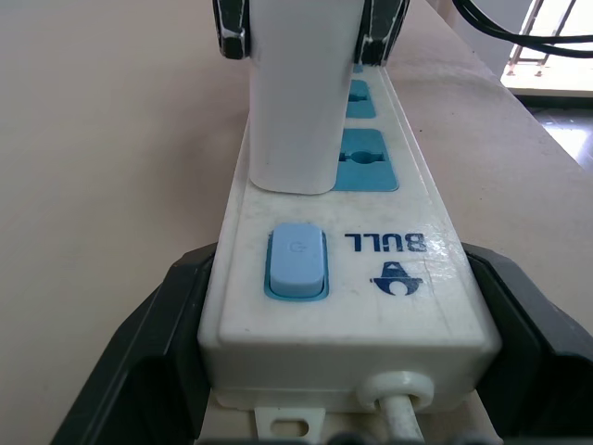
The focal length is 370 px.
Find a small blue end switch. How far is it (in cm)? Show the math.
Position in the image: (297, 250)
Opposite edges: (269, 261), (325, 261)
Size in pixels = 325 - 269 = 56 px
True size ≈ 1.2 cm
Depth = focal length * true size / size in pixels = 370 * 1.2 / 56 = 7.9 cm
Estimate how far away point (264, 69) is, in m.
0.073
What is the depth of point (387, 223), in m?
0.089
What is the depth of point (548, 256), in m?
0.121
